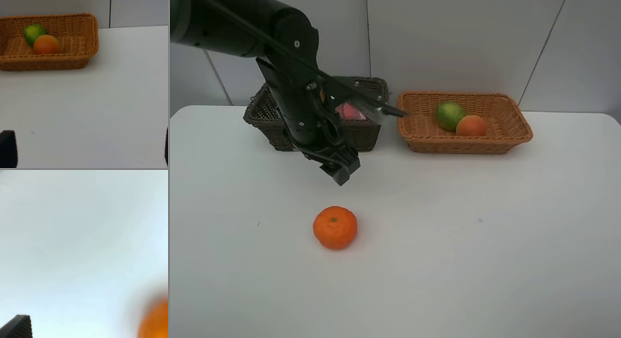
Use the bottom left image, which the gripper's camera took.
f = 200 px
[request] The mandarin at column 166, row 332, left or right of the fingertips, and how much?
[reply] Right: 5.0 centimetres
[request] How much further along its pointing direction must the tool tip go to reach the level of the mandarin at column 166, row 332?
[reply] 3.1 centimetres
